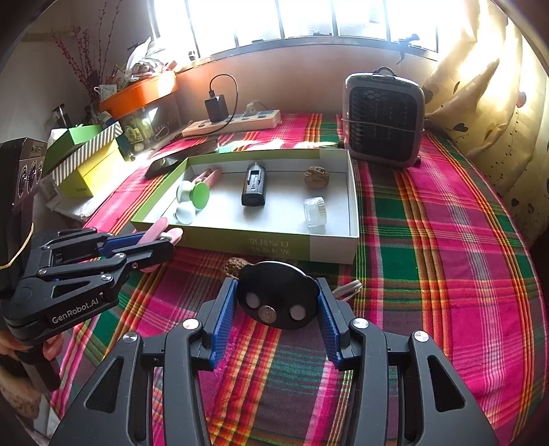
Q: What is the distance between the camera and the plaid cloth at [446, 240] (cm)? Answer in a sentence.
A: The distance from the camera to the plaid cloth at [446, 240] is 16.7 cm.
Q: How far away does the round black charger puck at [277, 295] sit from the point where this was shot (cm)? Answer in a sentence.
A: The z-distance from the camera to the round black charger puck at [277, 295] is 10.7 cm.
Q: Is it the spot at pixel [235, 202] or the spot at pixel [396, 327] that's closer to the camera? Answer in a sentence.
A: Comparing the spot at pixel [235, 202] and the spot at pixel [396, 327], the smaller distance from the camera belongs to the spot at pixel [396, 327].
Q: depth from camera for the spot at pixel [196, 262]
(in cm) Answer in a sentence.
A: The spot at pixel [196, 262] is at a depth of 20.0 cm.
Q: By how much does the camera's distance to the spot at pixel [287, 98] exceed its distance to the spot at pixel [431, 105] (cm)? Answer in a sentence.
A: The spot at pixel [287, 98] sits deeper in the scene than the spot at pixel [431, 105], by 18.1 cm.
